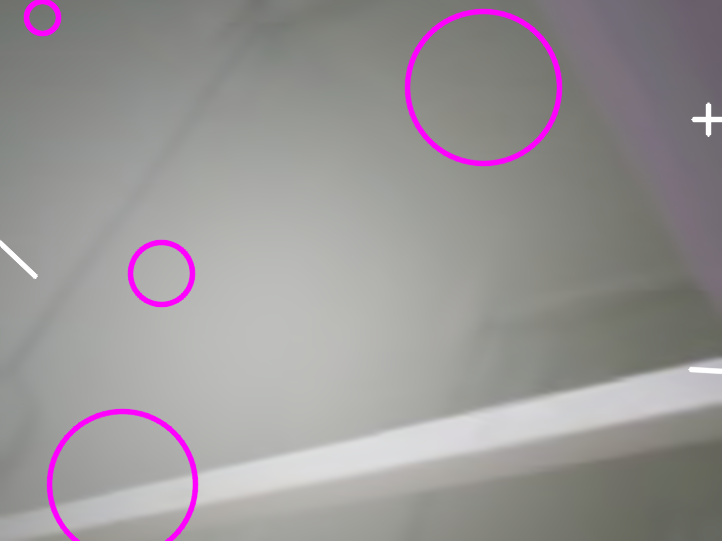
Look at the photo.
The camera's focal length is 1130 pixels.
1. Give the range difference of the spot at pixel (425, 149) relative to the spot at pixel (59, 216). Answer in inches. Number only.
4.8
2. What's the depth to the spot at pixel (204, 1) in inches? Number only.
18.0
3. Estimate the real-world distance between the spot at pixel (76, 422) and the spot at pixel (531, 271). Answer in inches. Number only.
9.6
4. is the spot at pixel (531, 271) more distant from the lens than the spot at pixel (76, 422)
Yes.
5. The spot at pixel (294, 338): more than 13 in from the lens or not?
Yes.
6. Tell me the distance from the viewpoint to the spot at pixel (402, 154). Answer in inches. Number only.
20.2
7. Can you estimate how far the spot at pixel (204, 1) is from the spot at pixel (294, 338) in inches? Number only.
5.3
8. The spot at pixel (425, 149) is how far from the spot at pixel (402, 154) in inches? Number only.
0.4
